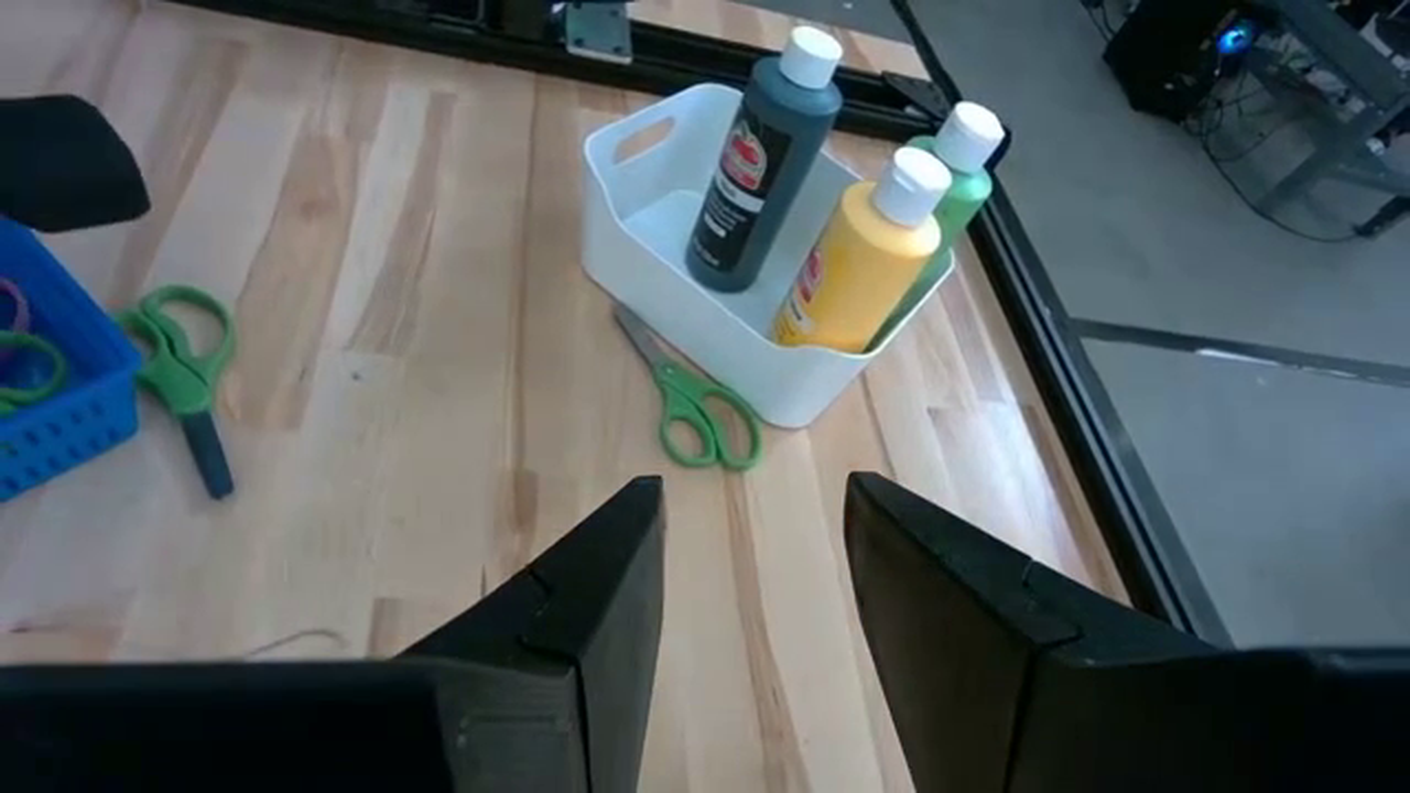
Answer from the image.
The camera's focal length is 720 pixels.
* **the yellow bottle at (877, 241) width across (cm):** 4.5
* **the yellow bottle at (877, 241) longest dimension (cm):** 9.9
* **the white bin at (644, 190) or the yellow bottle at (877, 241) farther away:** white bin
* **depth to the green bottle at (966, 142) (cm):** 34.2
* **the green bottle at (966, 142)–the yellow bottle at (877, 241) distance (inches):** 3.2
